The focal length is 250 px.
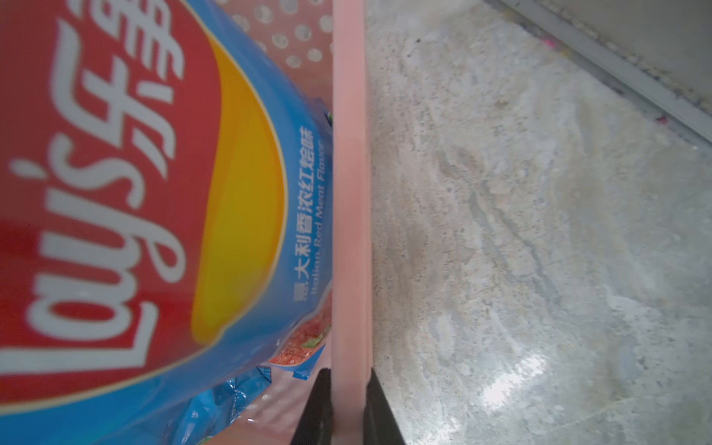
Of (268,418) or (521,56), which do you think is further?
(268,418)

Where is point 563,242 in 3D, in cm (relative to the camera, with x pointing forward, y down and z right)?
(13.3, 0.3, 11.7)

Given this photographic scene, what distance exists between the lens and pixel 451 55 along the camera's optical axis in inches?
6.11

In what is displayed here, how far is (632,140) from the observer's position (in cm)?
12.6

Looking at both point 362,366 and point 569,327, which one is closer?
point 362,366

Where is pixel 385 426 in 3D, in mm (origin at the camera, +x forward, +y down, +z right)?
(63, 45, 10)

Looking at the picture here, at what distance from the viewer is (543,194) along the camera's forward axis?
0.137m

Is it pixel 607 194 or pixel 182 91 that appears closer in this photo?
pixel 182 91

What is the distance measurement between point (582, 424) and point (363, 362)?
0.457 feet

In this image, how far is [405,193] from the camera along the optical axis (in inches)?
6.29

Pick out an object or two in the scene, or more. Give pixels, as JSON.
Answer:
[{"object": "blue bag", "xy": [153, 192]}]

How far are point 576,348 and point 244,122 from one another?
17.9 centimetres

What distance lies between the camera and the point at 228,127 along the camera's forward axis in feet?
0.200

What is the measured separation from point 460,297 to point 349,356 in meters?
0.100

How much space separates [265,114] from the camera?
0.068 meters

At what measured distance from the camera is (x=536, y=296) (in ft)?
0.444

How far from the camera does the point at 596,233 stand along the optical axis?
129 mm

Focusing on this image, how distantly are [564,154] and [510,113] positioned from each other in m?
0.035
